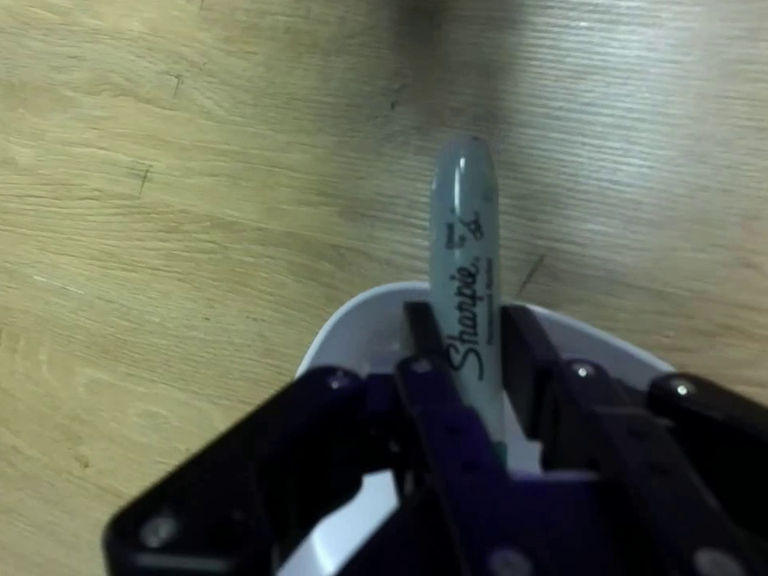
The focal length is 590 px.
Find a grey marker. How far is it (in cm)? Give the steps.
Position in the image: (463, 189)
Endpoints: (430, 291), (498, 289)
Size in the image = sqrt((498 - 430)**2 + (291 - 289)**2) = 68 px
Real size ~ 2.0 cm
Depth = focal length * real size / size in the image = 590 * 2.0 / 68 = 17.4 cm
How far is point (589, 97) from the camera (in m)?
0.292
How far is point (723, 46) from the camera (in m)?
0.277
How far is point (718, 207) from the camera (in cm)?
26.9
